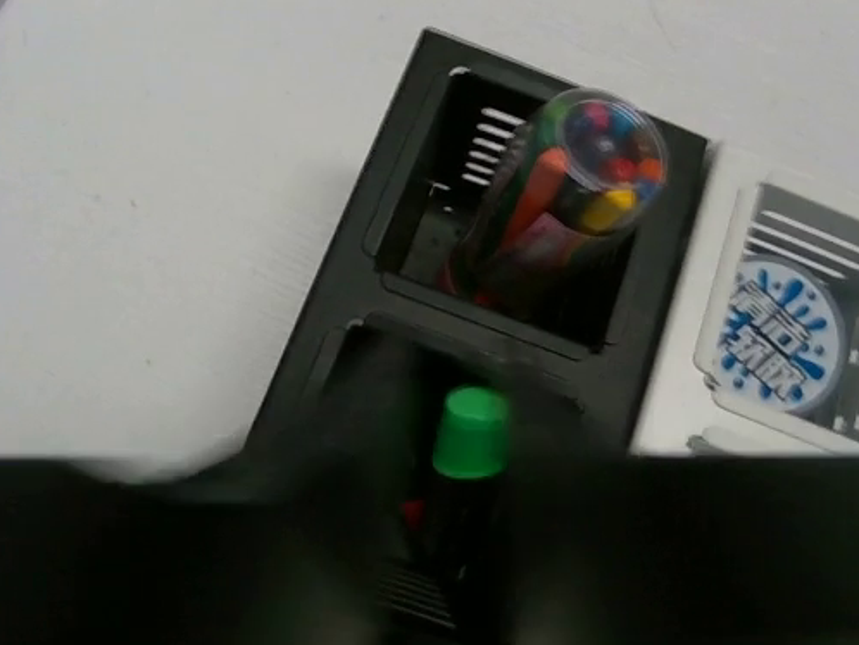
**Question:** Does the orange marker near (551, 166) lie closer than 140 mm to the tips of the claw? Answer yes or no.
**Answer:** yes

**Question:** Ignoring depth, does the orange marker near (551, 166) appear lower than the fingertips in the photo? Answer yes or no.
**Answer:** no

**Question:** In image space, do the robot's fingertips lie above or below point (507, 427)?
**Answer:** above

